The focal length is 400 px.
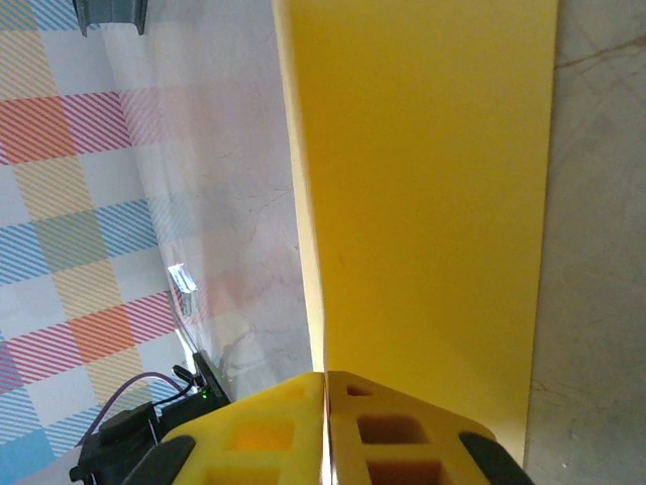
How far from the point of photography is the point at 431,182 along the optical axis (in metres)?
0.079

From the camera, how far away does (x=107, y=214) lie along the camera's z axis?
64.9cm

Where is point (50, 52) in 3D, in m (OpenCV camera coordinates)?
(-0.387, -0.278, 0.568)

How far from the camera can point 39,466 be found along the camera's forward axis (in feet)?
2.230

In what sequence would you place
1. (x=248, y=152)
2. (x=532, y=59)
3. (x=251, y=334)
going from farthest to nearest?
(x=251, y=334), (x=248, y=152), (x=532, y=59)

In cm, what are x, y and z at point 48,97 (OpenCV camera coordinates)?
(-39.7, -21.6, 57.8)

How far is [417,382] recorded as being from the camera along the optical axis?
0.095 metres

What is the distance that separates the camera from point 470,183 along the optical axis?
75 mm

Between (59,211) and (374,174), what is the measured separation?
0.676 m

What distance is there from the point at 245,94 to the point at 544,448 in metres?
0.159

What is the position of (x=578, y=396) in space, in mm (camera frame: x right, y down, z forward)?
(49, 29, 74)

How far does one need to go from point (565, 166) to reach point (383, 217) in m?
0.035

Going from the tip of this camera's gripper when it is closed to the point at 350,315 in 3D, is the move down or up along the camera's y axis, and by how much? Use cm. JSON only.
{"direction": "up", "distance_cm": 1.8}

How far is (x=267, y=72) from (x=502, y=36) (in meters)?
0.100

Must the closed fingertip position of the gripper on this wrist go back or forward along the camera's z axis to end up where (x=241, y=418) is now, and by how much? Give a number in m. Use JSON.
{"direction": "back", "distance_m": 0.023}

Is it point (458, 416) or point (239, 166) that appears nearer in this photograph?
point (458, 416)

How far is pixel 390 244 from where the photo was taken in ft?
0.285

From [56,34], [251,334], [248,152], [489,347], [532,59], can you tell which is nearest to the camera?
[532,59]

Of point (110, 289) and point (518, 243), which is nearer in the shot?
point (518, 243)

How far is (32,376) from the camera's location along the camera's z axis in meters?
0.646

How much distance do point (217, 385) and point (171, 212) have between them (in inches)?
8.25

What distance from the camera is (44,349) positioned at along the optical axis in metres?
0.646

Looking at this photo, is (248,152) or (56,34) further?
(56,34)

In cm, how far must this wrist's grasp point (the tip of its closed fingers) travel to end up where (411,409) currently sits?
2.7

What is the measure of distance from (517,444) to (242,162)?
0.160 metres

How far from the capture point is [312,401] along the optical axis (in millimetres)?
75

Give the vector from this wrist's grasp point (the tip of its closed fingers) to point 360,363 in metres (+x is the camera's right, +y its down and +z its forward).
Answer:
(0.009, -0.005, 0.007)
